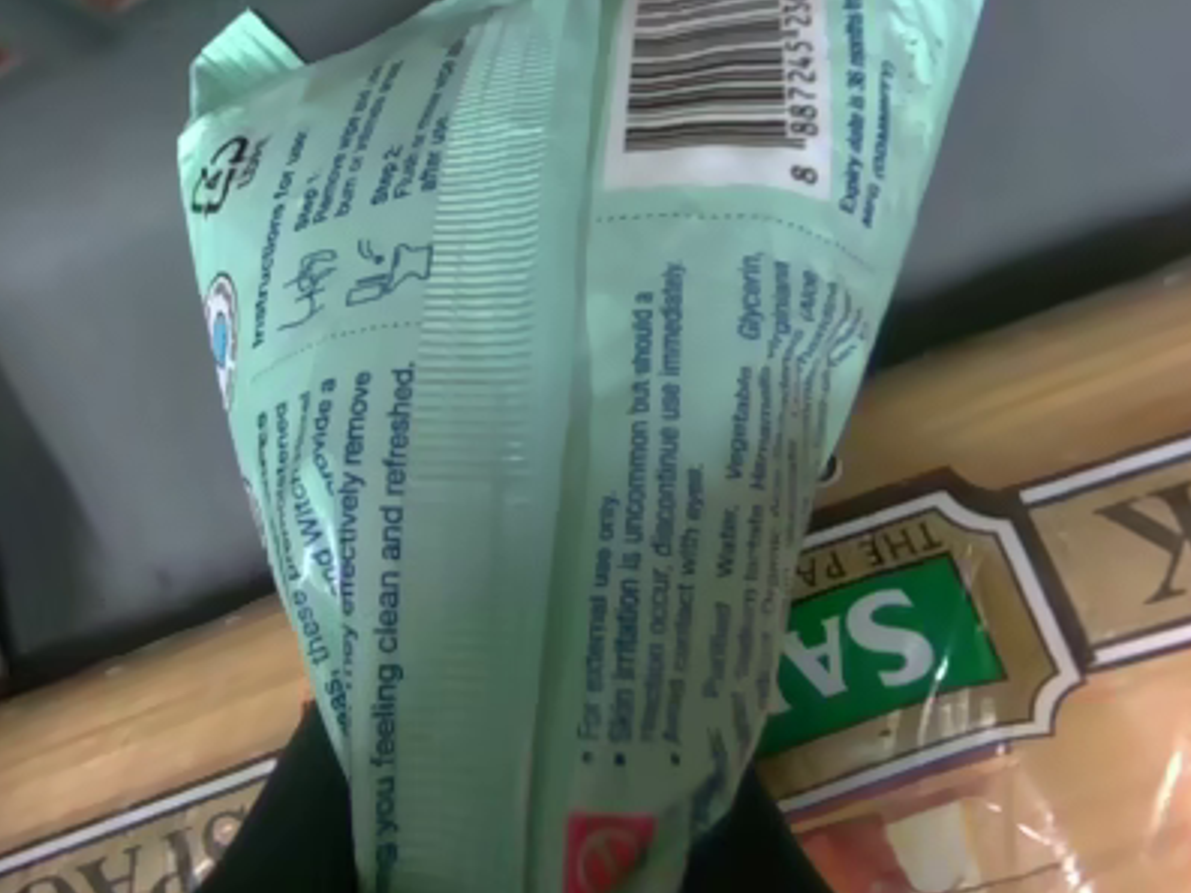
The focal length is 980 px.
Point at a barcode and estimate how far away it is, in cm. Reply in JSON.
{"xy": [708, 94], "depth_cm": 7.8}
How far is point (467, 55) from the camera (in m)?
0.084
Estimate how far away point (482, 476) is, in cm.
7.0
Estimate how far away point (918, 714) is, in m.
0.091
